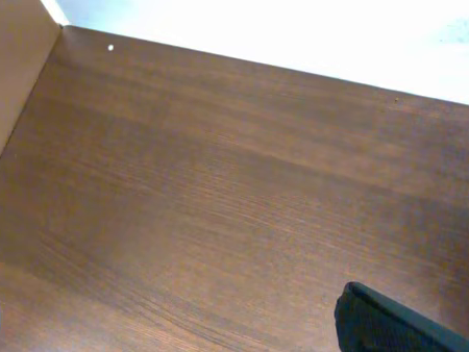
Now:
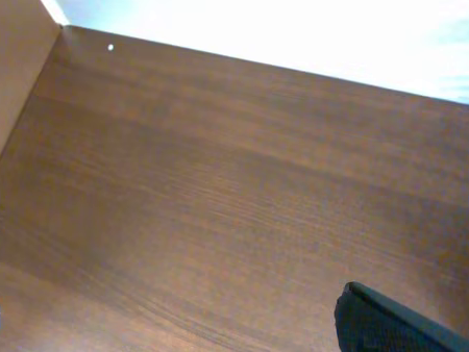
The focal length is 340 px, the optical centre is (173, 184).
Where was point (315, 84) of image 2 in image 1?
[315, 85]
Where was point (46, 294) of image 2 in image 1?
[46, 294]
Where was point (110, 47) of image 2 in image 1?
[111, 47]
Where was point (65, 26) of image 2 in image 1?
[65, 26]
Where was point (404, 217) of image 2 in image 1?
[405, 217]
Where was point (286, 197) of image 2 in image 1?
[286, 197]
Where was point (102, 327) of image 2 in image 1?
[102, 327]
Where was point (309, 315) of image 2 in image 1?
[309, 315]
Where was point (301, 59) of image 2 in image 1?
[301, 60]
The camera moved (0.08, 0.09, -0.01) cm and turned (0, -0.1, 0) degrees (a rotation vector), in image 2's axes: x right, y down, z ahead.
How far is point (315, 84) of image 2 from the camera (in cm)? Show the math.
Same point in image 1: (315, 85)
Lens distortion: small
Corrected for the turn = (315, 85) rotated by (0, 0.1, 0) degrees = (316, 85)
Disparity in x = 316 - 315 = 1 px, too small to triangulate
Estimated depth ≈ 51.4 cm
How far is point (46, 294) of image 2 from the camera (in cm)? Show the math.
Same point in image 1: (46, 294)
Lens distortion: small
Corrected for the turn = (46, 294) rotated by (0, 0.1, 0) degrees = (47, 294)
Disparity in x = 47 - 46 = 1 px, too small to triangulate
Estimated depth ≈ 49.4 cm
